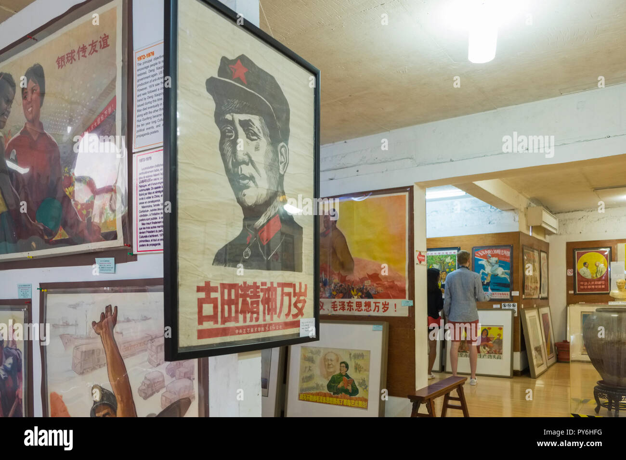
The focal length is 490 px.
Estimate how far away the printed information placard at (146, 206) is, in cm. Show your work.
Endpoints: (148, 150), (148, 253)
Actual size: about 36.0 cm
Size in the image = 253 - 150 = 103 px
Depth = focal length * actual size / size in the image = 490 * 36.0 / 103 = 171.3 cm
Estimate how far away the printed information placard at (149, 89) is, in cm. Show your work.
Endpoints: (149, 46), (148, 149)
Actual size: about 36.9 cm
Size in the image = sqrt((149 - 148)^2 + (149 - 46)^2) = 103 px
Depth = focal length * actual size / size in the image = 490 * 36.9 / 103 = 175.5 cm
